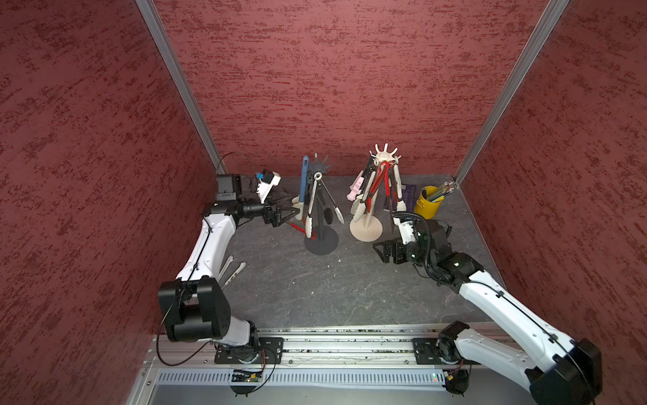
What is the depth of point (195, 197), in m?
1.005
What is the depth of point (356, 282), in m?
0.898
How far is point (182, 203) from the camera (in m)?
0.904
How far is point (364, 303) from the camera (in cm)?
84.9
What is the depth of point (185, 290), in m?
0.449
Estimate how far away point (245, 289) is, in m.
0.883
